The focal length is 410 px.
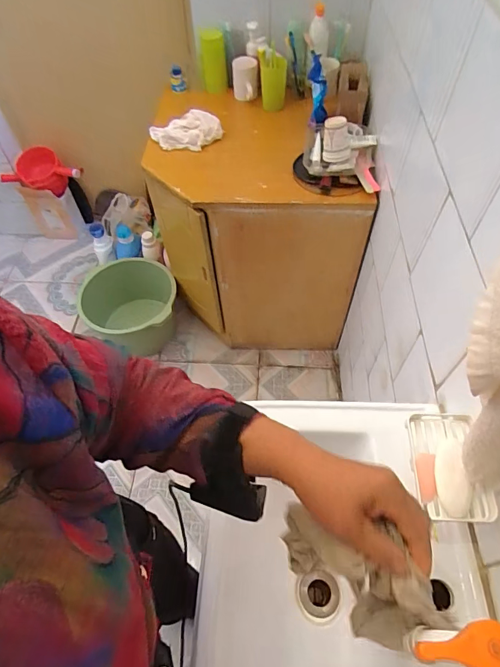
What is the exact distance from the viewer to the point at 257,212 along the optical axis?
107.8 centimetres

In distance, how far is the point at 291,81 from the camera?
1362 millimetres

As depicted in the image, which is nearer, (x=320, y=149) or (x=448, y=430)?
(x=448, y=430)

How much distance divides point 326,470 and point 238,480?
8.4cm

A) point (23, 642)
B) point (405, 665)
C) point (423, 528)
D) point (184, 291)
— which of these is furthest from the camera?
point (184, 291)

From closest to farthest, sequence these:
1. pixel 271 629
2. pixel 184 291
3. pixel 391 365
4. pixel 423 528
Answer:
pixel 423 528
pixel 271 629
pixel 391 365
pixel 184 291

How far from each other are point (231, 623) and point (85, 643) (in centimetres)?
43.5

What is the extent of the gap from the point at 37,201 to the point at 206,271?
1.122 meters

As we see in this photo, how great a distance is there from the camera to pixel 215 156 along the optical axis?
125.2cm

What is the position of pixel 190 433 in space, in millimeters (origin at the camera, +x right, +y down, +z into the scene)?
(-52, 87, 355)

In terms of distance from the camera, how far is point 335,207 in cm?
105.7

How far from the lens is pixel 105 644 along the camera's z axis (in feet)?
0.859

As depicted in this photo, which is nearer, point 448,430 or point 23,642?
point 23,642

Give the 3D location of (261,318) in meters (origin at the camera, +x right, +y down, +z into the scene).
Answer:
(0.042, -0.053, 1.446)

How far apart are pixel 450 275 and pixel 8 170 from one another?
6.295 ft

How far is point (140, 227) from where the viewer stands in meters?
1.860

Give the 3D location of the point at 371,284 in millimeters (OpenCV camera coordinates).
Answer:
(373, -149, 1244)

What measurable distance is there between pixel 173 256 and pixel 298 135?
2.155 ft

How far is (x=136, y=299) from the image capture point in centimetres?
181.2

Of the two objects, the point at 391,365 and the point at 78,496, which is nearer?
the point at 78,496

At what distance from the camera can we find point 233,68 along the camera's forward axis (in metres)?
1.404

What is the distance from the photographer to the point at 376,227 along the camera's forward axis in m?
1.089

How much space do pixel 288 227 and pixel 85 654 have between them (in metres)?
1.024
